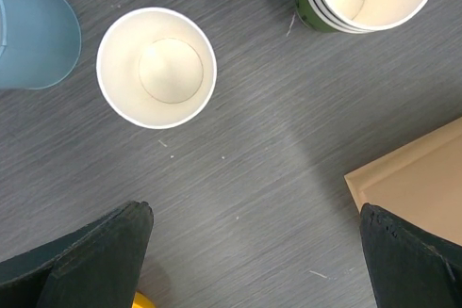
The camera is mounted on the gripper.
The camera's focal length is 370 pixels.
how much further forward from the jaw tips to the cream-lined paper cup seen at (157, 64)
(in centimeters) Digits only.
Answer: 21.8
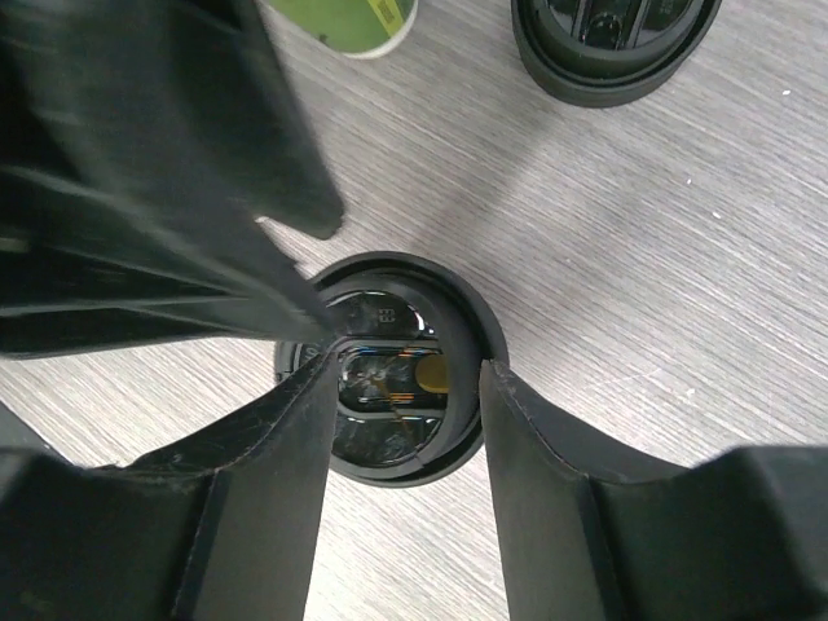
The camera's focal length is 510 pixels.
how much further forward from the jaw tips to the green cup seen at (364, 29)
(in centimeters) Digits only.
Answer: 18.6
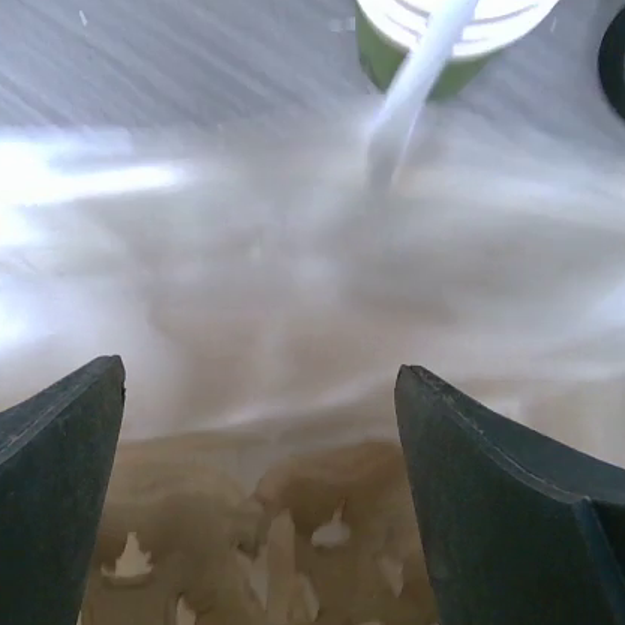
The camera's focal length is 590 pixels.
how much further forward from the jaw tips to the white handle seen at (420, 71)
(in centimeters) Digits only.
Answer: 16.5
